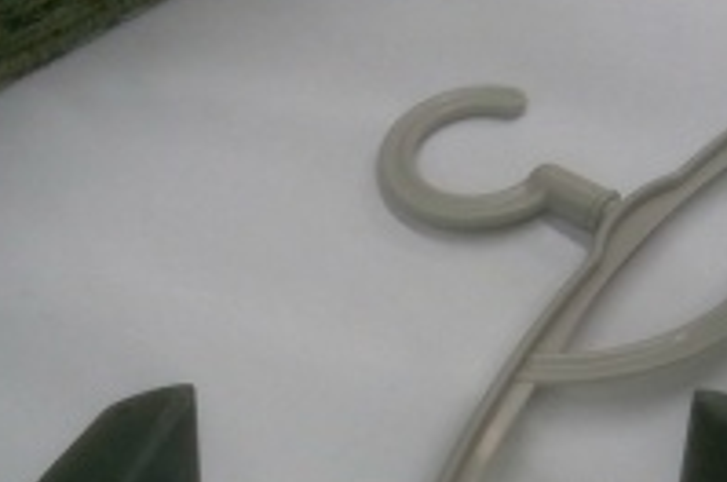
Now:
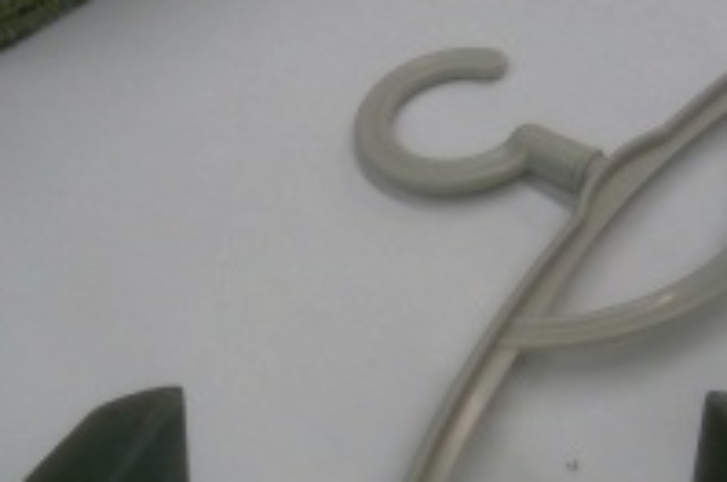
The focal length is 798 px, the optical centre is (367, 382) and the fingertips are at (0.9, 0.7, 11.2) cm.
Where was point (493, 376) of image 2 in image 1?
[510, 409]
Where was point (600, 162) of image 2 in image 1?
[617, 203]
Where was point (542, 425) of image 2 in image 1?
[557, 457]
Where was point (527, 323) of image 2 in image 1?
[545, 358]
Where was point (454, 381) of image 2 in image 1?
[474, 413]
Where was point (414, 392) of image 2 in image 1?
[434, 421]
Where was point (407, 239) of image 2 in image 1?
[428, 271]
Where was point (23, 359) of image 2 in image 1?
[49, 368]
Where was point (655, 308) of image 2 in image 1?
[669, 347]
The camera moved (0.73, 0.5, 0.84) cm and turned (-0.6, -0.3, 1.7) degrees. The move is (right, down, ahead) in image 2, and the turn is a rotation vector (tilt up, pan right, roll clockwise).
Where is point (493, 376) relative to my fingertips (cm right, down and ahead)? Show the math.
Same point in image 1: (510, 409)
Lens distortion: small
Without the rotation = (510, 409) rotated by (0.6, 0.3, -1.7) degrees = (515, 396)
Shift in x = 515 - 493 = 22 px
Pixels from centre = 515 - 367 = 148 px
Depth = (focal length * move right - pixels from centre * move ahead) / shift = (798 * 0.73 - 148 * 0.84) / 22 = (582.54 - 124.32) / 22 = 458.22 / 22 = 20.8 cm
Right of the camera = (x - centre x) * depth / focal length = (493 - 367) * 20.8 / 798 = 3.3 cm
Down from the camera = (y - centre y) * depth / focal length = (376 - 382) * 20.8 / 798 = -0.2 cm
Offset = (right, down, depth) - fingertips = (3.3, -0.2, 20.8) - (0.9, 0.7, 11.2) = (2.4, -0.9, 9.6) cm
Between the fingers? no
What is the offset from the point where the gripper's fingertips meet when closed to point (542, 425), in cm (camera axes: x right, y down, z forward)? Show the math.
Same point in image 1: (557, 457)
Lens distortion: small
Without the rotation = (557, 457) rotated by (0.6, 0.3, -1.7) degrees = (563, 443)
Shift in x = 563 - 542 = 21 px
Pixels from centre = 563 - 367 = 196 px
Depth = (focal length * move right - pixels from centre * move ahead) / shift = (798 * 0.73 - 196 * 0.84) / 21 = (582.54 - 164.64) / 21 = 417.9 / 21 = 19.9 cm
Right of the camera = (x - centre x) * depth / focal length = (542 - 367) * 19.9 / 798 = 4.4 cm
Down from the camera = (y - centre y) * depth / focal length = (425 - 382) * 19.9 / 798 = 1.1 cm
Offset = (right, down, depth) - fingertips = (4.4, 1.1, 19.9) - (0.9, 0.7, 11.2) = (3.5, 0.4, 8.7) cm
Between the fingers? no
